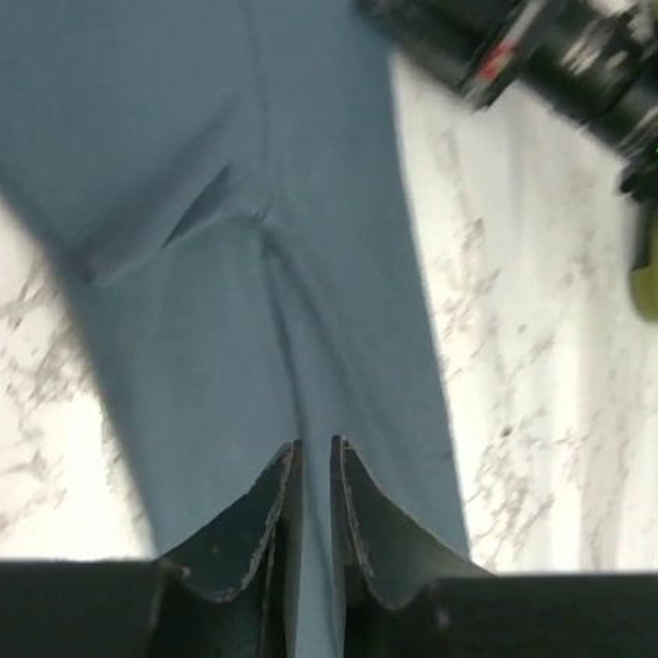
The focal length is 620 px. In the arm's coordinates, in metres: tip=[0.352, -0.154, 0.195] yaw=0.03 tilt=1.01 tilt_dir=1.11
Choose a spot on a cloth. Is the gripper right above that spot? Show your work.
Cloth: at (195, 153)
Where the gripper would land: (89, 408)
Gap right in the picture ≈ 0.053 m
Gap up in the picture ≈ 0.129 m
Picture right, in the arm's axes = (cos(yaw), sin(yaw)) = (cos(0.03), sin(0.03)) = (1.000, 0.030)
Picture up, in the arm's axes = (-sin(yaw), cos(yaw)) = (-0.030, 1.000)
Move = gap right × picture right + gap up × picture up = 0.053 × (1.000, 0.030) + 0.129 × (-0.030, 1.000) = (0.049, 0.131) m
Goal = tip + move = (0.352, -0.154) + (0.049, 0.131) = (0.401, -0.023) m
Length of the move = √(0.049² + 0.131²) = 0.140 m
Lined up (within 0.02 m)? 0.140 ≥ 0.02, so no
